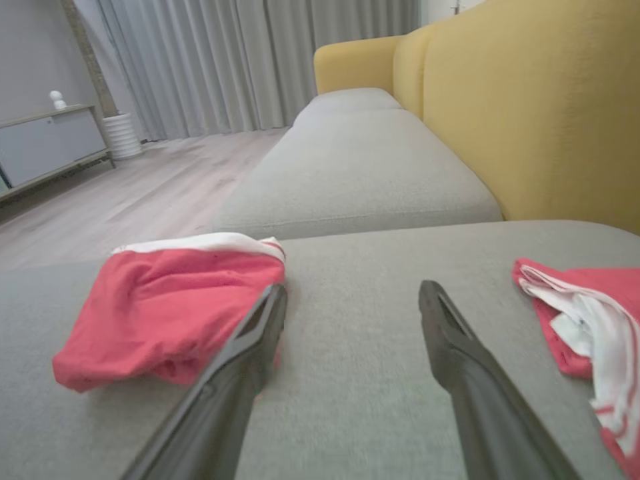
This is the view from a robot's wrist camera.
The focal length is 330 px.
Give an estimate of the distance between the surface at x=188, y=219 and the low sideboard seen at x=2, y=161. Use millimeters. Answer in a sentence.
The direct distance between the surface at x=188, y=219 and the low sideboard seen at x=2, y=161 works out to 1309 mm.

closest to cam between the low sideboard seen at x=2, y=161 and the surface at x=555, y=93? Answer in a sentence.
In the depth comparison of the low sideboard seen at x=2, y=161 and the surface at x=555, y=93, the closer one is the surface at x=555, y=93.

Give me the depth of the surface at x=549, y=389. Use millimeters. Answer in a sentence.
The estimated depth of the surface at x=549, y=389 from the camera is 190 mm.

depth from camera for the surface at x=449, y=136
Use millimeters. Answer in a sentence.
The scene depth at the surface at x=449, y=136 is 991 mm.

